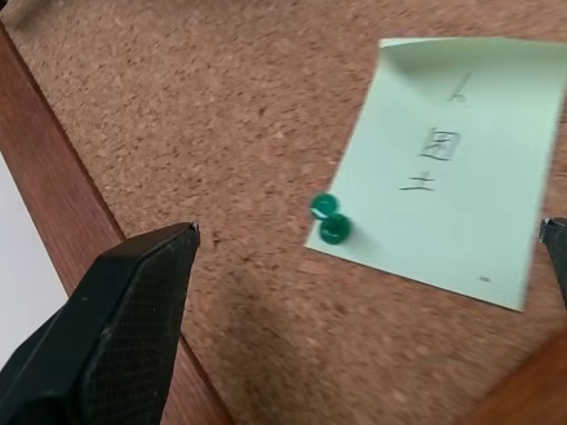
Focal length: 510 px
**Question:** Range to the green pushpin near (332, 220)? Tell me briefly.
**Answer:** About 0.120m.

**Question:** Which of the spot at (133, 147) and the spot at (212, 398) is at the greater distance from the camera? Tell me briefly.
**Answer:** The spot at (133, 147), by depth.

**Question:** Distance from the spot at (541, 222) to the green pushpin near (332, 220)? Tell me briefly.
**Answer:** Roughly 0.050m.

